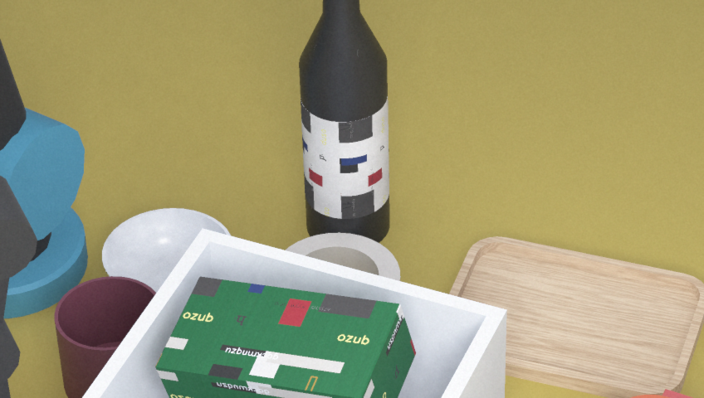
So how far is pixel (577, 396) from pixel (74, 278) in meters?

Roughly 0.46 m.

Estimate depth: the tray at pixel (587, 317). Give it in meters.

Close to 2.08 m.

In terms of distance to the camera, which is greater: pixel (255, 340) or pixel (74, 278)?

I think pixel (74, 278).

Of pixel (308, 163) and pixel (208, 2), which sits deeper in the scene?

Probably pixel (208, 2).

